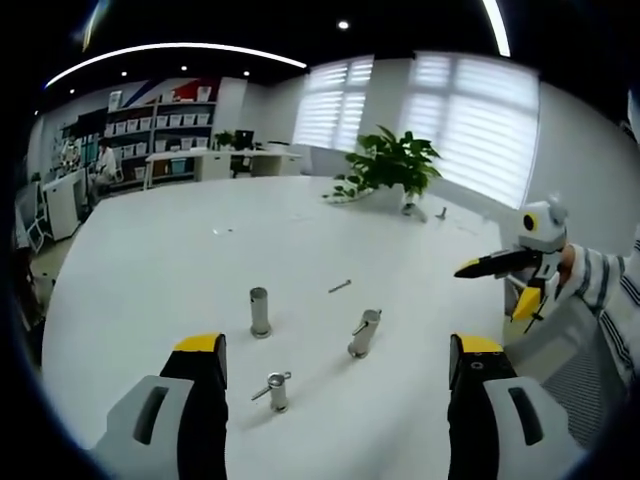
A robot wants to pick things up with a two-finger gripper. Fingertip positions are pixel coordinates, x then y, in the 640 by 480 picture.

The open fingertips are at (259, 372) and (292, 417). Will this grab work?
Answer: Yes

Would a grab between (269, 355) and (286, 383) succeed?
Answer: No

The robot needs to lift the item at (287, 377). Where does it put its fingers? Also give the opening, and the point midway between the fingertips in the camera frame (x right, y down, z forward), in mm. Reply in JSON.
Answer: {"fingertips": [[265, 379], [285, 410]], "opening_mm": 34, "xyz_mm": [-50, 125, 141]}

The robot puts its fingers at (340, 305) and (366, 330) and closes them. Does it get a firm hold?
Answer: No

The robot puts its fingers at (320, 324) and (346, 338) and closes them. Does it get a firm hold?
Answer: No

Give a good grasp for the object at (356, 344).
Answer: [[348, 321], [376, 348]]

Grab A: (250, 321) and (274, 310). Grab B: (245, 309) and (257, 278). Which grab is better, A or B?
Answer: A

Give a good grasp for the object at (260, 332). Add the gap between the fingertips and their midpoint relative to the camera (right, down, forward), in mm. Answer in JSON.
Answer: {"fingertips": [[242, 313], [277, 313]], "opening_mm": 41, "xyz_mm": [-85, 77, 223]}

